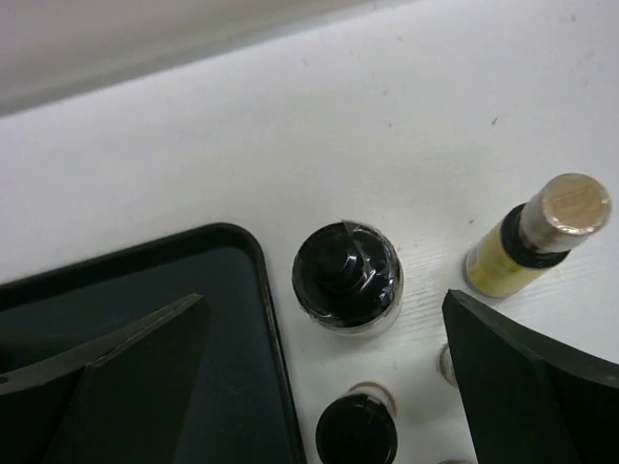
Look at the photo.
Is the gripper currently to the right of the small dark bottle at pixel 357,440, so that it must move left?
nope
With respect to the TCP, which is closer, the black-capped bottle at pixel 347,277 or the black tray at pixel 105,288?
the black-capped bottle
Can you tell how far the small dark bottle at pixel 357,440 is from the camera? In mm, please. No need to be exact. Don't use digits.
two hundred two millimetres
Along the approach direction, how far is the slim yellow-filled bottle at pixel 531,240 past the fingertips? In mm, please. No need to be exact. Don't use digits.
forty-seven millimetres
What's the lateral misalignment of the slim yellow-filled bottle at pixel 531,240 relative to the jaws? In mm, please. No need to be exact. Don't use digits.
right ninety-seven millimetres
